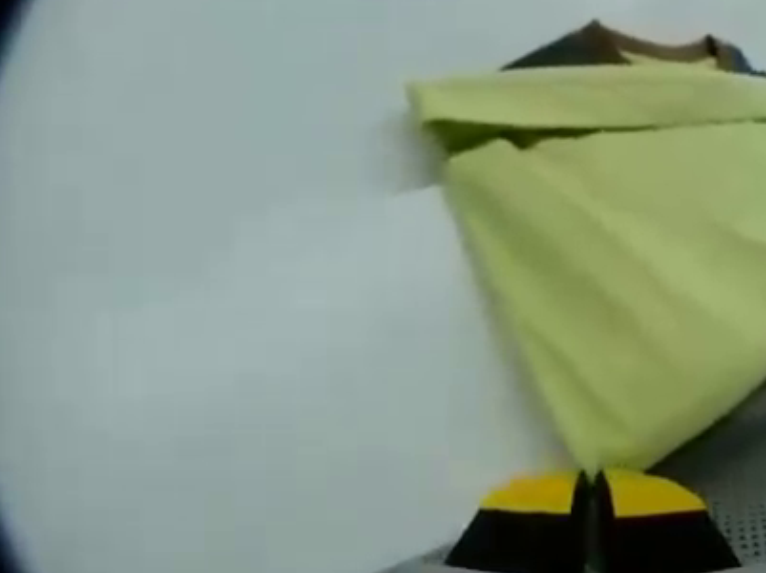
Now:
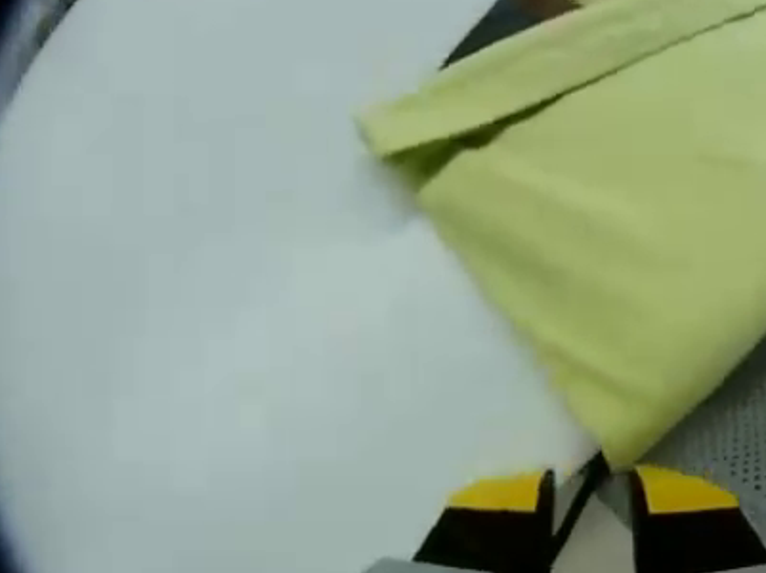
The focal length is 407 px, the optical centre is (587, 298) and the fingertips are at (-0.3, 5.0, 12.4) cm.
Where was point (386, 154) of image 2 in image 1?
[429, 119]
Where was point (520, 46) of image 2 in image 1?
[571, 76]
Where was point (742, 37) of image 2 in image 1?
[762, 137]
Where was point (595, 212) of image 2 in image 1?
[610, 240]
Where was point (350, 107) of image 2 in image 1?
[402, 78]
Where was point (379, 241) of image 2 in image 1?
[398, 206]
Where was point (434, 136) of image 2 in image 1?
[479, 119]
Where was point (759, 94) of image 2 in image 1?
out of view
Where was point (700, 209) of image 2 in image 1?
[702, 268]
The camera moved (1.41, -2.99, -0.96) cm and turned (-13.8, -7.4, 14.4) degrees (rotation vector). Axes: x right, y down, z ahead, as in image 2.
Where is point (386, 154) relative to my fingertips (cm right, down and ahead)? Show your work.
In image 1: (429, 119)
Lens distortion: large, but it has little effect on this depth
Without the rotation = (429, 119) rotated by (13.8, 7.4, -14.4) degrees = (415, 45)
Shift in y = 45 − 154 = -109 px
Pixels from centre = 45 − 298 = -253 px
Depth = (focal length × move down − pixels from centre × move ahead) / shift = (407 × (-2.99) − (-253) × (-0.96)) / (-109) = (-1216.93 − 242.88) / (-109) = -1459.81 / (-109) = 13.4 cm
Right of the camera ≈ -7.6 cm
Down from the camera ≈ -5.5 cm
From the fingertips = (right, down, depth) − fingertips = (-7.6, -5.5, 13.4) − (-0.3, 5.0, 12.4) = (-7.3, -10.5, 1.0) cm
If I closed now, would that point be between the fingertips? no
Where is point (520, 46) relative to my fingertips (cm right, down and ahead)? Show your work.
In image 1: (571, 76)
Lens distortion: too large to triangulate
Depth ≈ 15.7 cm
Right of the camera ≈ -3.0 cm
Down from the camera ≈ -11.4 cm
From the fingertips = (right, down, depth) − fingertips = (-3.0, -11.4, 15.7) − (-0.3, 5.0, 12.4) = (-2.7, -16.4, 3.3) cm
If I closed now, would that point be between the fingertips? no
